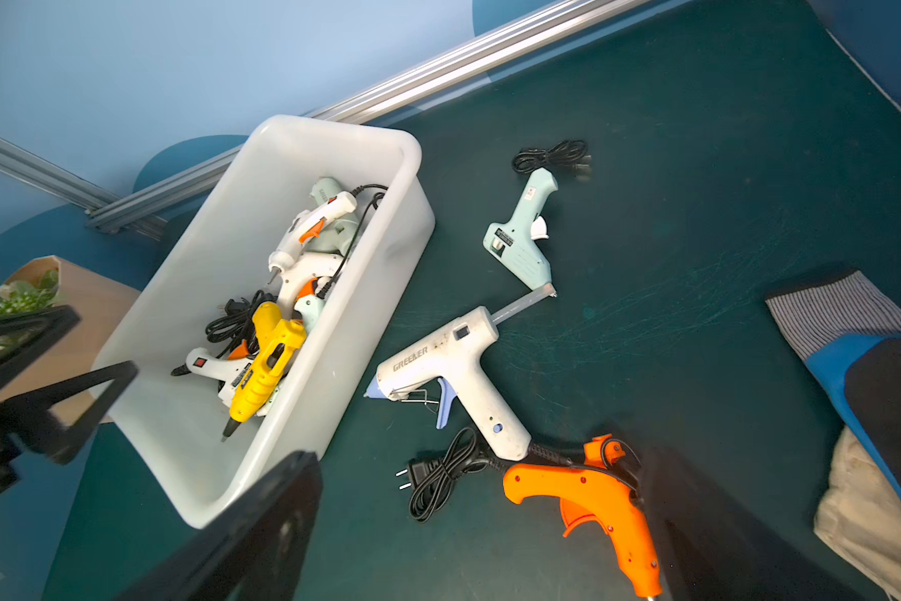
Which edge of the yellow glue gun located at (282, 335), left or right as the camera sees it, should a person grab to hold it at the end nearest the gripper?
right

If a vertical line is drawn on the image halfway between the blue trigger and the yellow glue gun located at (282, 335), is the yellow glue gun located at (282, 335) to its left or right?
left

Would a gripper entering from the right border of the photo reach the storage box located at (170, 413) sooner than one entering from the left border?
no

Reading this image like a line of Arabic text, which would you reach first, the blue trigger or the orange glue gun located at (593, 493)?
the orange glue gun

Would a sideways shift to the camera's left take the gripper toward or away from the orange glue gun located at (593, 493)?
away from

